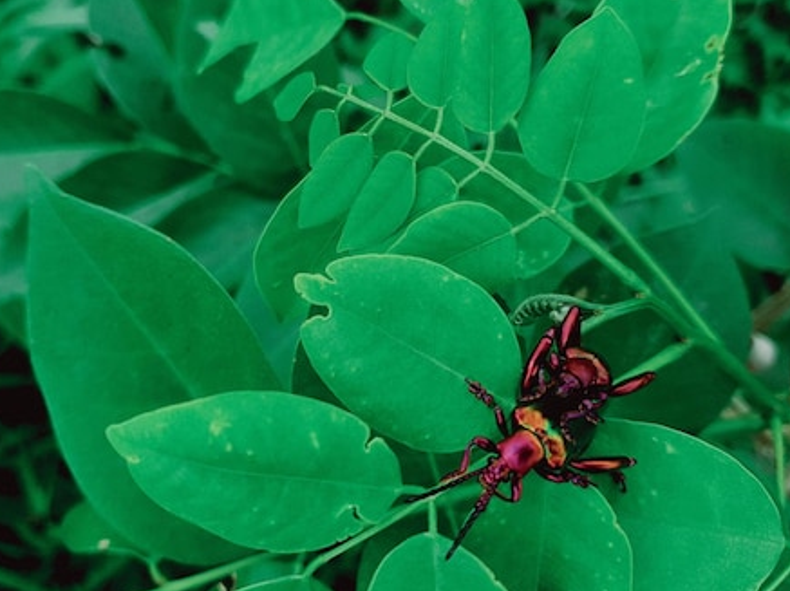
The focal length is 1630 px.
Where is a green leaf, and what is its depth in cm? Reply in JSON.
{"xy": [127, 349], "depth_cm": 26.4}
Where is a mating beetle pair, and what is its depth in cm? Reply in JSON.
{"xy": [545, 423], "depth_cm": 23.9}
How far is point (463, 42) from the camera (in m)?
0.239
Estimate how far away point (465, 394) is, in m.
0.235
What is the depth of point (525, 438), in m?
0.238
